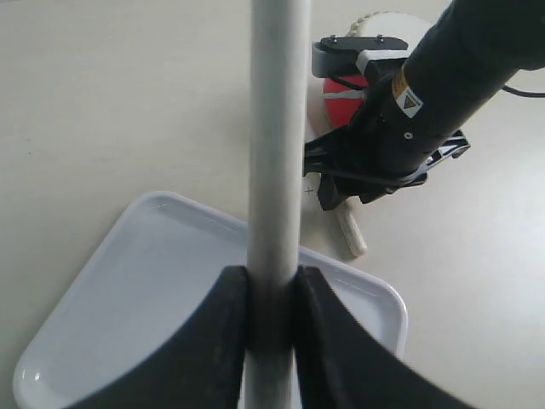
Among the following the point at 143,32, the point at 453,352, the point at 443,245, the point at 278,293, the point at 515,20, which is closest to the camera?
the point at 278,293

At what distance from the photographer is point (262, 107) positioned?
0.314 ft

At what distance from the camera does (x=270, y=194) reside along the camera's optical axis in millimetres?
98

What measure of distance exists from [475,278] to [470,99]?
0.220 metres

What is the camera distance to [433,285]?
388 mm

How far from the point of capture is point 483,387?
343 millimetres

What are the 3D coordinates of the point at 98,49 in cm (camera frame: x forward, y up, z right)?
(49.3, 15.8, -20.1)

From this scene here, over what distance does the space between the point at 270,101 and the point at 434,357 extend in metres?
0.332

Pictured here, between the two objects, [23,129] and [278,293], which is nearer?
[278,293]

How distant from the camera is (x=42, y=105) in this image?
1.426ft

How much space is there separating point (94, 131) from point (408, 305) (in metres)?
0.344

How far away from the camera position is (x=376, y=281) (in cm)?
37.0

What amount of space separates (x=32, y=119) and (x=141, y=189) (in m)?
0.138

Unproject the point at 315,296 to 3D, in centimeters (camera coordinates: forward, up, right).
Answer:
(9.7, -2.6, 1.0)

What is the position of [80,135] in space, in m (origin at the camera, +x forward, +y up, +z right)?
(0.420, 0.049, -0.190)

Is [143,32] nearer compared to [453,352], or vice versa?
[453,352]

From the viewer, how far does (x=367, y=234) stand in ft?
1.337

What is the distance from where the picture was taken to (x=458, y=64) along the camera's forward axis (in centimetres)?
23.3

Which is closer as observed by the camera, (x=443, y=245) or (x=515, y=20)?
(x=515, y=20)

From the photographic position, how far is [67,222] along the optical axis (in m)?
0.367

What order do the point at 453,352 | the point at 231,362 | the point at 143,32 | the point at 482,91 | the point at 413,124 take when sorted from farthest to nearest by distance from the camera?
the point at 143,32 > the point at 453,352 > the point at 413,124 > the point at 482,91 > the point at 231,362

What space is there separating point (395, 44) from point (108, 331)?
32.4cm
